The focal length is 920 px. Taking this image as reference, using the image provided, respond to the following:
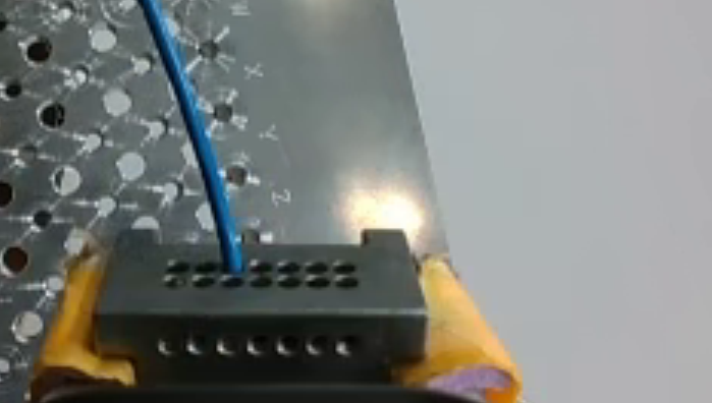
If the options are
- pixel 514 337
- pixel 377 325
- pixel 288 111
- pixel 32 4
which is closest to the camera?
pixel 377 325

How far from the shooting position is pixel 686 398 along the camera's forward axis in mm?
336

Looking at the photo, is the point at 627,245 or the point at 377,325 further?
the point at 627,245

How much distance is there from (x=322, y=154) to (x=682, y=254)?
0.135 m

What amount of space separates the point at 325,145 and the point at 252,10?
47mm

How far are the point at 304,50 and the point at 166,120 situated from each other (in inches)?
1.90

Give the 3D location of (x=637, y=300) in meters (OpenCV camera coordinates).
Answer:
(0.095, 0.034, 0.331)

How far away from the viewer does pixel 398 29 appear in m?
0.293

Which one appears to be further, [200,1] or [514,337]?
[514,337]

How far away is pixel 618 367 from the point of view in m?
0.330

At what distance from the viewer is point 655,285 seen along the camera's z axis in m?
0.333

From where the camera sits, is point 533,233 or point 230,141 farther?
point 533,233

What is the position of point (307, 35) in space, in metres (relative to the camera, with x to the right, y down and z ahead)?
(-0.015, -0.052, 0.285)

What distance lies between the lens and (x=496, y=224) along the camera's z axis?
316 mm

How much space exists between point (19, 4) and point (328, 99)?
98mm

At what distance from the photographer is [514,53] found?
1.039 feet

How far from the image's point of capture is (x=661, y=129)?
33.2cm

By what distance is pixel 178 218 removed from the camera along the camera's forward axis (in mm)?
274

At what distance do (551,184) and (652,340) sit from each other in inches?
2.54

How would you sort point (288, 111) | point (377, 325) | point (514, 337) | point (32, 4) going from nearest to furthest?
point (377, 325)
point (32, 4)
point (288, 111)
point (514, 337)

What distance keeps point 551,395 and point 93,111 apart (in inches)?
7.06

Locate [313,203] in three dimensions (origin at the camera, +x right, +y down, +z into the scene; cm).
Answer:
(-1.3, 0.0, 28.5)

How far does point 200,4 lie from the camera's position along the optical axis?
27.6cm
